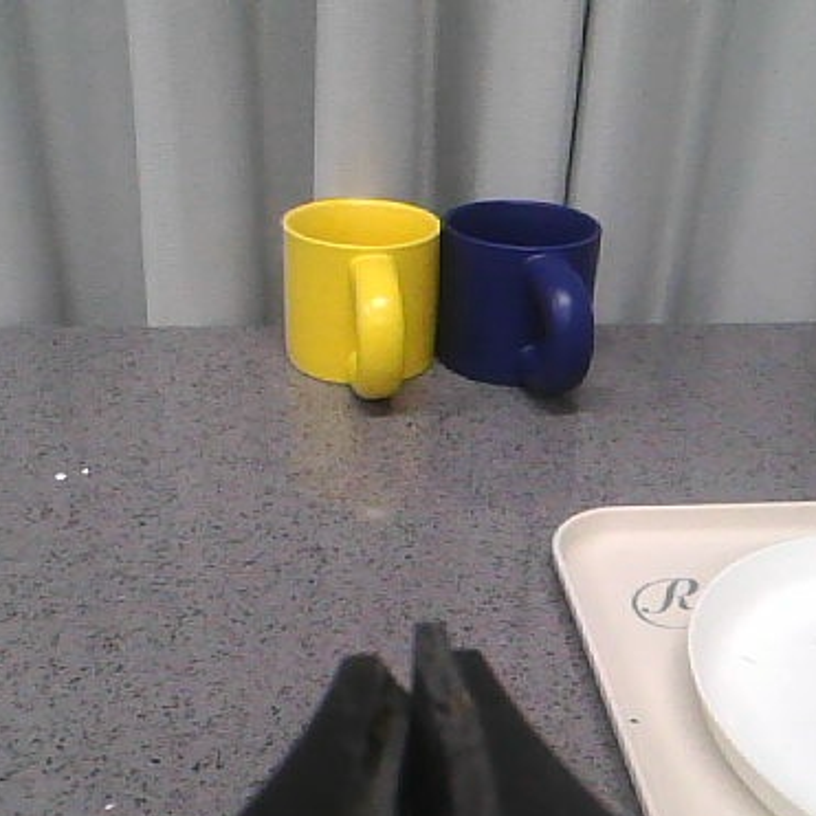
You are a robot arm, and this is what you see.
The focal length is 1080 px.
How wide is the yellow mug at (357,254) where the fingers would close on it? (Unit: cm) Close to 8.3cm.
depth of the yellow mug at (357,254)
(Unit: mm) Its depth is about 558mm.
